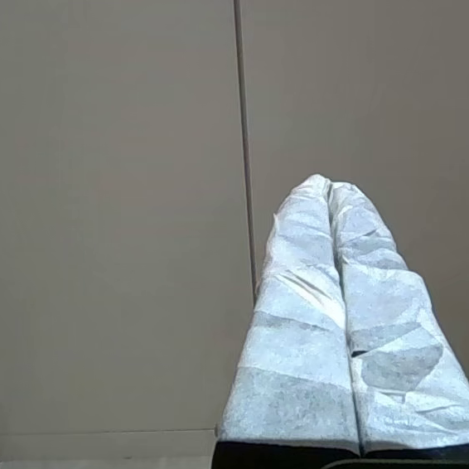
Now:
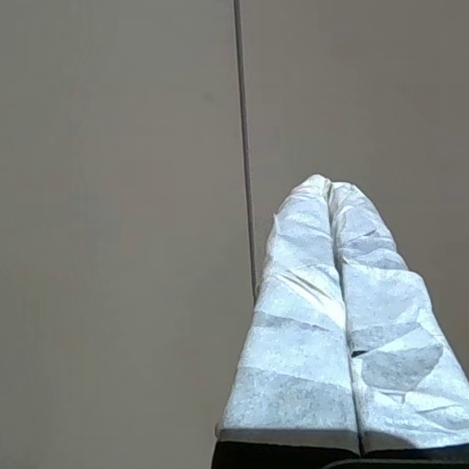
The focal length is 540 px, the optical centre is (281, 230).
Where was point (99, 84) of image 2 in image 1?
out of view
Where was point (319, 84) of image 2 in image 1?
out of view
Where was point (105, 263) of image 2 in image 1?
[75, 128]
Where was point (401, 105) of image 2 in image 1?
out of view
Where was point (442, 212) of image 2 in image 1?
out of view
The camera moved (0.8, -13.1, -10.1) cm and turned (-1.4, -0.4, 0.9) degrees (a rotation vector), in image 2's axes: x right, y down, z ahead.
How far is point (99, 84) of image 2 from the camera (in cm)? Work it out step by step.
In image 1: out of view, so can't triangulate
Estimated depth ≈ 41.8 cm
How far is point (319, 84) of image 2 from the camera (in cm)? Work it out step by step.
In image 1: out of view, so can't triangulate
Estimated depth ≈ 41.8 cm
